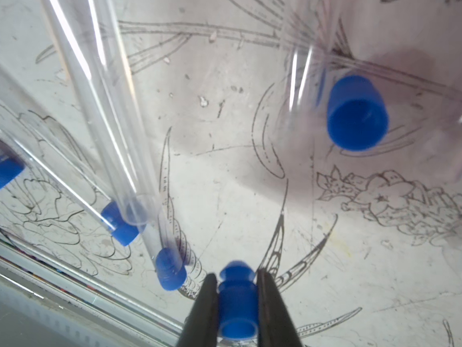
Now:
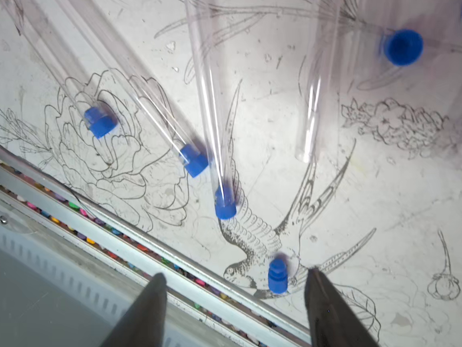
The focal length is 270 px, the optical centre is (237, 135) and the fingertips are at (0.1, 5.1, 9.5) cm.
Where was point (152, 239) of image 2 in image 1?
[100, 282]
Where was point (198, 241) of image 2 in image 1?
[150, 291]
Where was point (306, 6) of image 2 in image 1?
[256, 26]
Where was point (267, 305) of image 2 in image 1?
out of view
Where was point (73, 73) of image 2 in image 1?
out of view
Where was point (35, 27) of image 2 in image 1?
out of view
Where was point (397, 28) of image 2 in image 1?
[414, 70]
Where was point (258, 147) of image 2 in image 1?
[205, 210]
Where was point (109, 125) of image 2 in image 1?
[13, 171]
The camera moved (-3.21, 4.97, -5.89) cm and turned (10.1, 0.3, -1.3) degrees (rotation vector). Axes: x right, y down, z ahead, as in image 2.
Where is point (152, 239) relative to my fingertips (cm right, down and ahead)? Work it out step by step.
In image 1: (100, 282)
Lens distortion: small
Corrected for the turn = (100, 282) rotated by (-10.1, -0.3, 1.3) degrees = (77, 348)
Parallax in y = 348 - 239 = 109 px
Pixels from centre = 348 - 135 = 213 px
Depth = (focal length * move down - pixels from centre * move ahead) / parallax = (270 * 4.97 - 213 * (-5.89)) / 109 = (1341.9 - (-1254.57)) / 109 = 2596.47 / 109 = 23.8 cm
Right of the camera: about -7.6 cm
Down from the camera: about 8.5 cm
From the fingertips = (right, down, depth) - fingertips = (-7.6, 8.5, 23.8) - (0.1, 5.1, 9.5) = (-7.7, 3.4, 14.3) cm
Is that point where the fingertips would close? no
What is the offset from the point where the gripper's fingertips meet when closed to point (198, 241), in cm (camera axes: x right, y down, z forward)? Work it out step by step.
In image 1: (150, 291)
Lens distortion: small
Corrected for the turn = (150, 291) rotated by (-10.1, -0.3, 1.3) degrees = (132, 360)
Parallax in y = 360 - 241 = 119 px
Pixels from centre = 360 - 135 = 225 px
Depth = (focal length * move down - pixels from centre * move ahead) / parallax = (270 * 4.97 - 225 * (-5.89)) / 119 = (1341.9 - (-1325.25)) / 119 = 2667.15 / 119 = 22.4 cm
Right of the camera: about -3.3 cm
Down from the camera: about 8.2 cm
From the fingertips = (right, down, depth) - fingertips = (-3.3, 8.2, 22.4) - (0.1, 5.1, 9.5) = (-3.4, 3.1, 12.9) cm
Is that point where the fingertips would close? no
